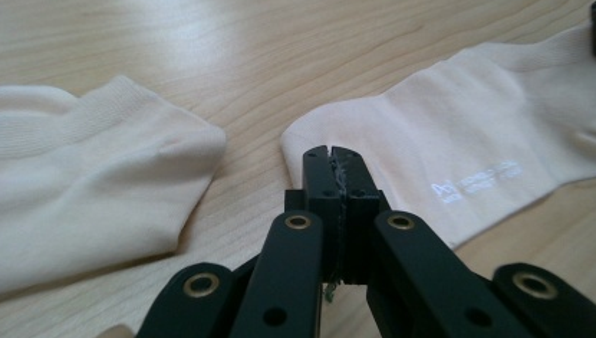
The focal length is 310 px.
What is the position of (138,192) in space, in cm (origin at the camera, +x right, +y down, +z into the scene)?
(-6.1, 0.9, 11.7)

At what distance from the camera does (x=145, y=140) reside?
12.9cm

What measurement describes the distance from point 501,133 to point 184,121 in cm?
15.7

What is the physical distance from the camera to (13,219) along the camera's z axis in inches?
4.11

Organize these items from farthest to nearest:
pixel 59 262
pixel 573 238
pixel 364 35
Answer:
1. pixel 364 35
2. pixel 573 238
3. pixel 59 262

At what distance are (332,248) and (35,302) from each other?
10.2 centimetres

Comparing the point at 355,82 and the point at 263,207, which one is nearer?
the point at 263,207

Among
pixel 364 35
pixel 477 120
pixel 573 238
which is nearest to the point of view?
pixel 573 238

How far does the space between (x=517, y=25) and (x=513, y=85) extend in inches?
3.29

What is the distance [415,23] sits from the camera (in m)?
0.21

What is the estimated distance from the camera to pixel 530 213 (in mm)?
139

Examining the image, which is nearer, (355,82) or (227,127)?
(227,127)

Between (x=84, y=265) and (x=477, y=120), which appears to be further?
(x=477, y=120)

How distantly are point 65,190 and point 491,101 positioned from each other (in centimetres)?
20.6

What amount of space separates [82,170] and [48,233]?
25mm

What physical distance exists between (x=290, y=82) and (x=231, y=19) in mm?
65

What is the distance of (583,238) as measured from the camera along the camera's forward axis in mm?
135

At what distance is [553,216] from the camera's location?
0.14m

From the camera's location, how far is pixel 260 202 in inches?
5.07

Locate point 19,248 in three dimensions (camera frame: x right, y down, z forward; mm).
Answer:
(-91, 26, 100)

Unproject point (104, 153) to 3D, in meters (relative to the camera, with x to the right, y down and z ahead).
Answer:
(-0.077, -0.006, 0.122)

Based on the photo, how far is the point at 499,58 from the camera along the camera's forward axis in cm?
19.1

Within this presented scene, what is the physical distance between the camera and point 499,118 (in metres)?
0.16
